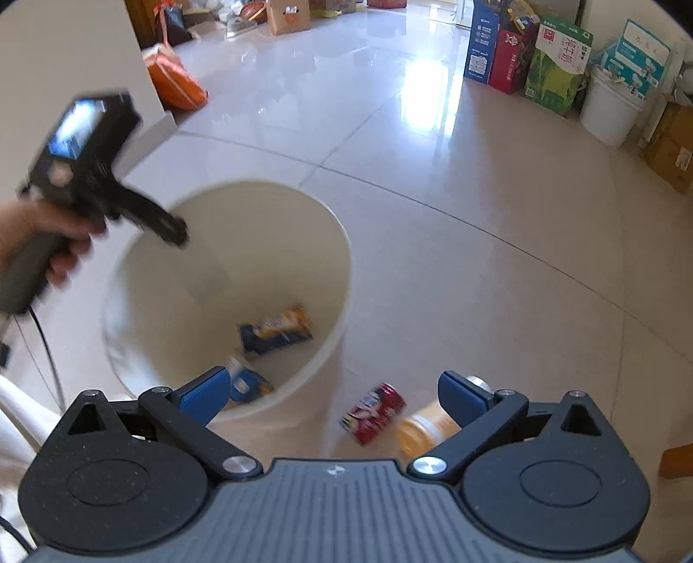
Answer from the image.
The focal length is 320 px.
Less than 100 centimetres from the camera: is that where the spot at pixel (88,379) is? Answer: Yep
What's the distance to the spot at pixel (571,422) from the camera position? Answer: The camera is 7.2 centimetres from the spot at pixel (571,422).
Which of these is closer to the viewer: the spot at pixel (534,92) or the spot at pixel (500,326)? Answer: The nearer one is the spot at pixel (500,326).
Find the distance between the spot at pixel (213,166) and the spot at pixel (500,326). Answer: Approximately 76.8 centimetres.
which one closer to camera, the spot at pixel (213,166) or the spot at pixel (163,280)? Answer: Looks like the spot at pixel (163,280).
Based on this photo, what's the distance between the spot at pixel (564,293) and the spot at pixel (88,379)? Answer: Around 97.9 centimetres, point to point.
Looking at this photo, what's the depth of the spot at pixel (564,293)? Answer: That's 52.4 centimetres.
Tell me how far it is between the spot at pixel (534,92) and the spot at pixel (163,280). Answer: ~130.9 centimetres
